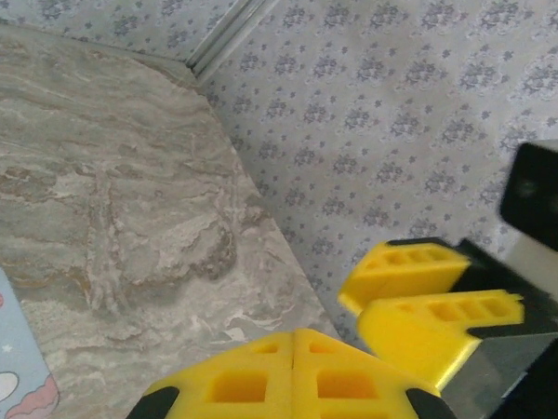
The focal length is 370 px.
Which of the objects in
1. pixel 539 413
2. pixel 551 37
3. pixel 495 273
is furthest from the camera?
pixel 551 37

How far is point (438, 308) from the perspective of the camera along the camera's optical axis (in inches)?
4.78

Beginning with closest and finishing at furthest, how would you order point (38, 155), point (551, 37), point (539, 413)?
point (539, 413) → point (38, 155) → point (551, 37)

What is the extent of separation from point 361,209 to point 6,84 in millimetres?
561

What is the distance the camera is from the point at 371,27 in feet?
2.035

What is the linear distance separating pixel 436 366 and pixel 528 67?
57.3 cm

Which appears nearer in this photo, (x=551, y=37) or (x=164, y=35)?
(x=551, y=37)

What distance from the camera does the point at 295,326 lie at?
0.630 meters

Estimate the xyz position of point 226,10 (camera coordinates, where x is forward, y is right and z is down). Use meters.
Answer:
(0.719, -0.104, -0.391)

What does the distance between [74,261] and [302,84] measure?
0.500 m

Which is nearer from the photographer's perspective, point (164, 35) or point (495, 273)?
point (495, 273)

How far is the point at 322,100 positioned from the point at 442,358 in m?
0.625

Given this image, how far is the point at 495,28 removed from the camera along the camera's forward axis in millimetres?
536

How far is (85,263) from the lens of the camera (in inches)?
16.36

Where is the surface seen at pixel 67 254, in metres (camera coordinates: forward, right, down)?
(0.406, -0.237, 0.051)

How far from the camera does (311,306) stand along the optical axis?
68.8 centimetres

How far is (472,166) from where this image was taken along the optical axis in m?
0.573

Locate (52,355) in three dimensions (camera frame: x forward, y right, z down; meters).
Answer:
(0.348, -0.219, 0.141)

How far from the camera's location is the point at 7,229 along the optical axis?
37.2 centimetres

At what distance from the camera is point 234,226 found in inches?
25.00

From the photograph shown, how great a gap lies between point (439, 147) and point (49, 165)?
56.3cm

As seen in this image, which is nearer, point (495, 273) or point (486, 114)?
point (495, 273)

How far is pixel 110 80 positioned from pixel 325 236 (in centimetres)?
46.5
